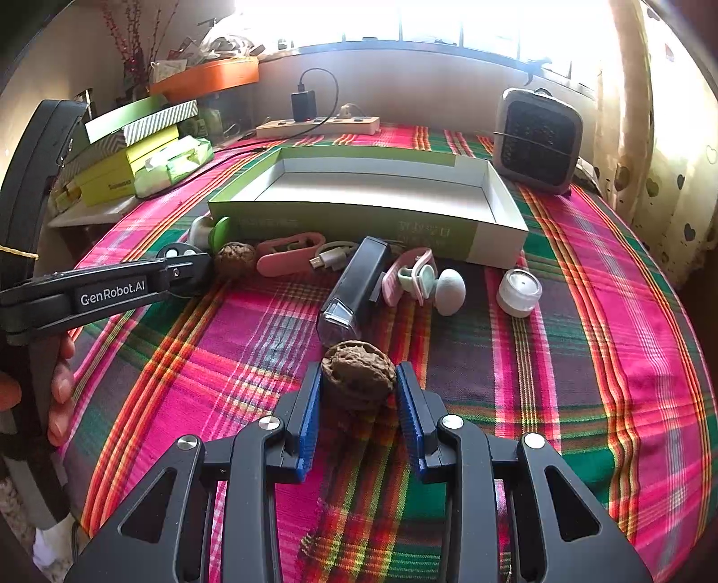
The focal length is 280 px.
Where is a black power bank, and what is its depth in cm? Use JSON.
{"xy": [355, 287], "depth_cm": 13.6}
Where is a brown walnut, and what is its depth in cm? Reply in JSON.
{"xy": [359, 372], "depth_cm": 10.3}
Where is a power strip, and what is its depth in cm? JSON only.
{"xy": [319, 126], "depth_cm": 45.2}
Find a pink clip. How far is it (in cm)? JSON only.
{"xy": [287, 258], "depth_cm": 17.1}
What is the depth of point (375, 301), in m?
0.141
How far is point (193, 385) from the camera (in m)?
0.124
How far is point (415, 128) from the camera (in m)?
0.506
